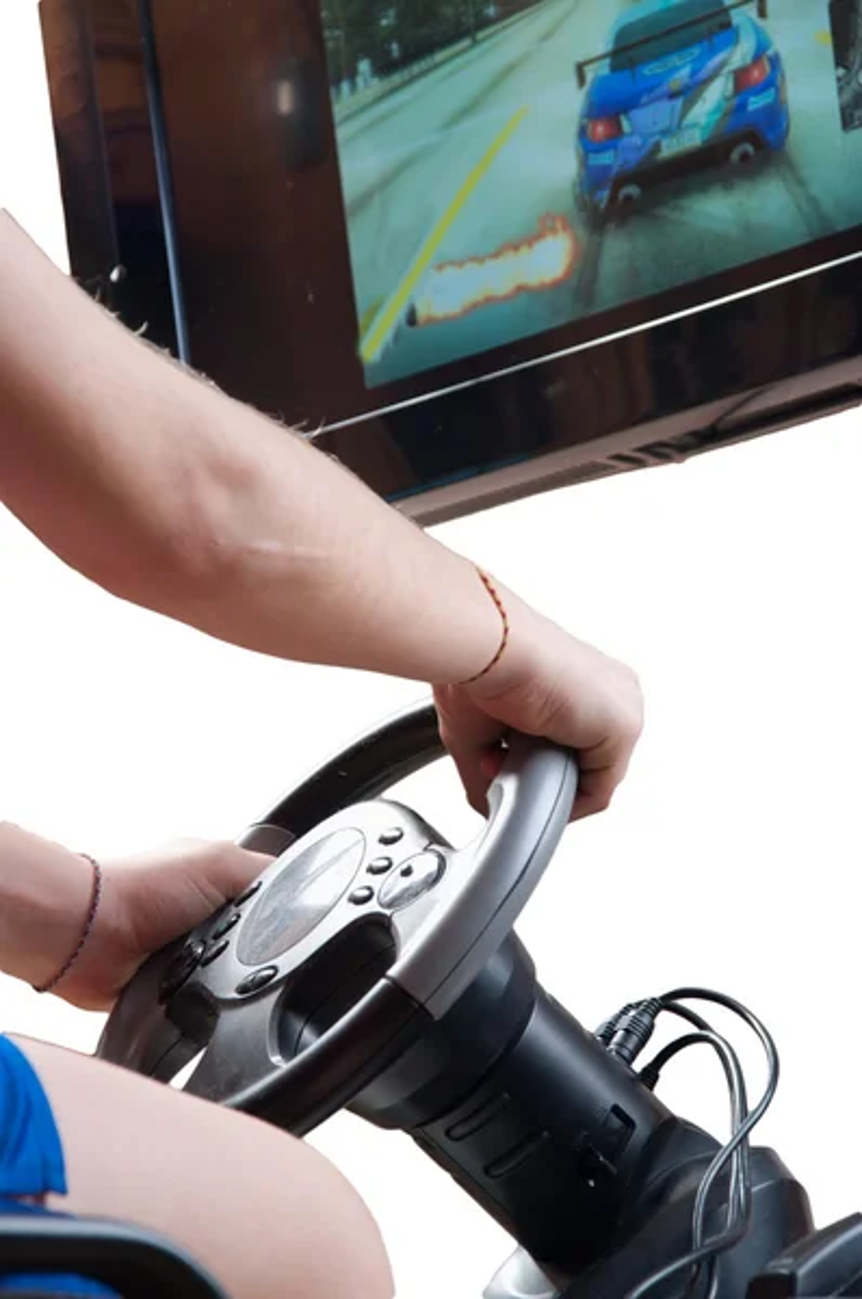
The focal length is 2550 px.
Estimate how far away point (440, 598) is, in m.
1.016
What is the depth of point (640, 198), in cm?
138.8
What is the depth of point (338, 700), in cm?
179.1
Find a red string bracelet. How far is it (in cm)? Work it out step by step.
Location: (85, 929)
Endpoints: (53, 990), (100, 867)
Size in pixels = √((100 − 53)² + (990 − 867)²) = 132 px
True size ≈ 6.2 cm
Depth = focal length × true size ÷ size in pixels = 2550 × 6.2 ÷ 132 = 119.8 cm
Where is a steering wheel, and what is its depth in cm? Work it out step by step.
Location: (345, 932)
Endpoints: (163, 1079), (562, 750)
Size in pixels = √((562 − 163)² + (1079 − 750)²) = 517 px
True size ≈ 21.8 cm
Depth = focal length × true size ÷ size in pixels = 2550 × 21.8 ÷ 517 = 107.5 cm
